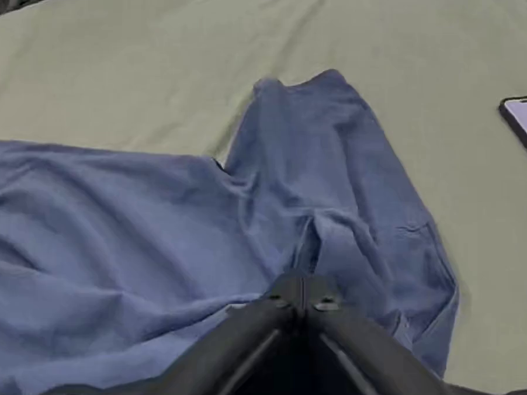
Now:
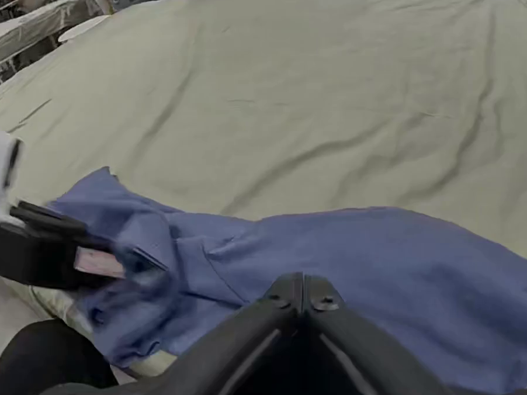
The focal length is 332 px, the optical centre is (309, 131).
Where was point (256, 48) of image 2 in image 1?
[60, 60]
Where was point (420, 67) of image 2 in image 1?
[203, 62]
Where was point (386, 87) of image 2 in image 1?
[152, 93]
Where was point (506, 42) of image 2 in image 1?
[327, 18]
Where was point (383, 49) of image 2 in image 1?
[175, 46]
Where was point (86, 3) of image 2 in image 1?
out of view
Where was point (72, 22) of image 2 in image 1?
out of view
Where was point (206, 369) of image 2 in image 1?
on the gripper
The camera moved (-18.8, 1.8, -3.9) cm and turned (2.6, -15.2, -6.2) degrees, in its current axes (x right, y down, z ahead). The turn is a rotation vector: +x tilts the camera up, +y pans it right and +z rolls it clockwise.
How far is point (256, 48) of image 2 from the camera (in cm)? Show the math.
Match in image 1: (60, 60)
Lens distortion: too large to triangulate
Estimated depth ≈ 62.2 cm
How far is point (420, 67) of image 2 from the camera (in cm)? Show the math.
Match in image 1: (203, 62)
Lens distortion: too large to triangulate
Estimated depth ≈ 48.9 cm
